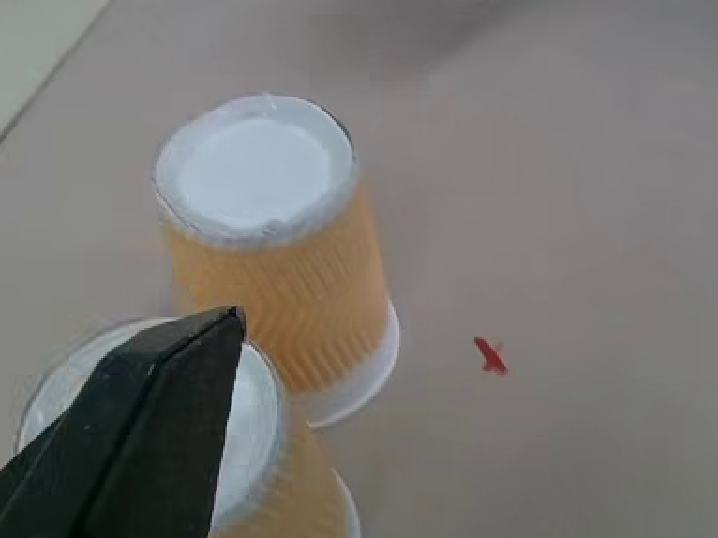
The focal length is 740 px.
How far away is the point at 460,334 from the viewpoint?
0.258 m

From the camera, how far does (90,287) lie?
0.281m

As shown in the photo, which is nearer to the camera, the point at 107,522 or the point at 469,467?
the point at 107,522

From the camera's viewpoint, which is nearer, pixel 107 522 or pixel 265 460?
pixel 107 522

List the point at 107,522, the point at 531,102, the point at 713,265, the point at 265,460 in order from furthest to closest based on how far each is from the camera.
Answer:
the point at 531,102 → the point at 713,265 → the point at 265,460 → the point at 107,522

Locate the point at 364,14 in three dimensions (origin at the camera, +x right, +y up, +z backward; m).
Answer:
(0.003, 0.128, -0.376)

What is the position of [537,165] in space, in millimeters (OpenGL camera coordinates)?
(75, 43, -305)

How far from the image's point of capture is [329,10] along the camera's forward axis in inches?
14.95

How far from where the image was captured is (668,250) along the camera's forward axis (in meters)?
0.274

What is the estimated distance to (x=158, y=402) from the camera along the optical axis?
0.247ft

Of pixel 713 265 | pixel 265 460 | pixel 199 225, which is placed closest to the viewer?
pixel 265 460

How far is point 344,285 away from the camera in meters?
0.207

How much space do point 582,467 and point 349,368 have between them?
79mm

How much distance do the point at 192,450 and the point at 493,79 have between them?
11.36 inches

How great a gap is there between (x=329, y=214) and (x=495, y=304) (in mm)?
97

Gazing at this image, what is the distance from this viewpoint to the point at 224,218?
7.35 inches

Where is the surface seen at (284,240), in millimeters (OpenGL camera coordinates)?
(-18, 7, -184)

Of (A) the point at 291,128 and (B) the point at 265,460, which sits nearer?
(B) the point at 265,460

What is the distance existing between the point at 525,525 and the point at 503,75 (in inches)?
8.26

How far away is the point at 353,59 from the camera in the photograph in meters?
0.354

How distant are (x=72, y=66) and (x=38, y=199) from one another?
0.086 metres

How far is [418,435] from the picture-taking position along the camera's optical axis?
23.6 centimetres

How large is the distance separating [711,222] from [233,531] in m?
0.226
